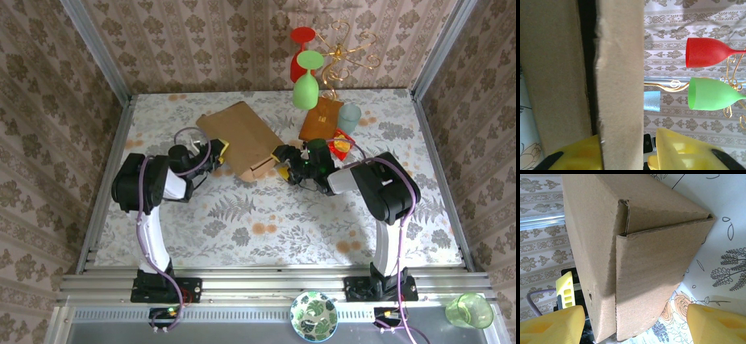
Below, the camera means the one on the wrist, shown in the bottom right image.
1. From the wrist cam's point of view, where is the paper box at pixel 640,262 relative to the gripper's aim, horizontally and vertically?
0.1 centimeters right, 4.5 centimeters up
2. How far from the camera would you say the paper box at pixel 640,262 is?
6.0 centimeters
